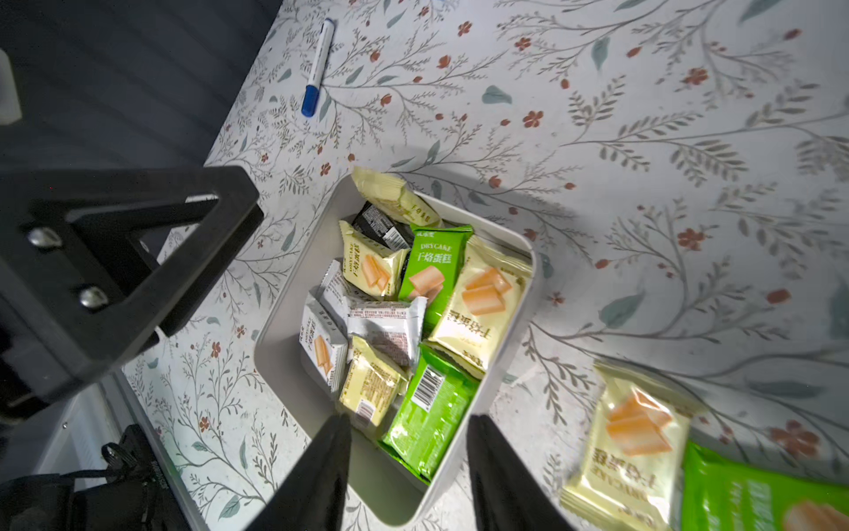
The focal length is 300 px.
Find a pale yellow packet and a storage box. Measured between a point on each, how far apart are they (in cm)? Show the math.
Pale yellow packet: at (470, 330), depth ≈ 20.2 cm
Storage box: at (399, 498), depth ≈ 19.9 cm
Gap across the image ≈ 11.5 cm
Depth gap = 20.2 - 19.9 = 0.3 cm
Straight-line distance = sqrt(gap across the image^2 + depth gap^2) = sqrt(11.5^2 + 0.3^2) = 11.5 cm
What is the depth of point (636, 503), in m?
0.16
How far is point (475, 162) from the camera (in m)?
0.28
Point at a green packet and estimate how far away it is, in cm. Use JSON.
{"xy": [440, 391], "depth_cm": 20.1}
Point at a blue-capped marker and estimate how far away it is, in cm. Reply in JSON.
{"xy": [311, 96], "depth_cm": 40.7}
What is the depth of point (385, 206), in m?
0.25
